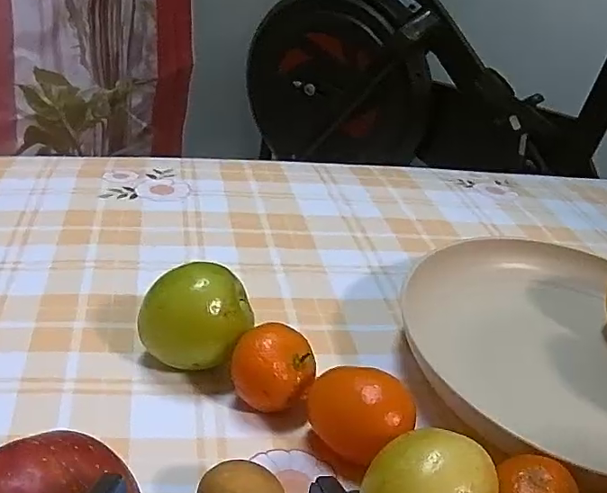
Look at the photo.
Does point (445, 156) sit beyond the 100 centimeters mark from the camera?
yes
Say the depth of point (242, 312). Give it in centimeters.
It's about 27.6 centimeters away.
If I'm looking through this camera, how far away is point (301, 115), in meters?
About 1.526 meters.
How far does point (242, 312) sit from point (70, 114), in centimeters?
About 69.6 centimeters, straight-line.
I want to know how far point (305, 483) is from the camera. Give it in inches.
The depth is 9.3 inches.
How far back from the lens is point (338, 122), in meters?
Point (338, 122) sits about 1.465 meters away.
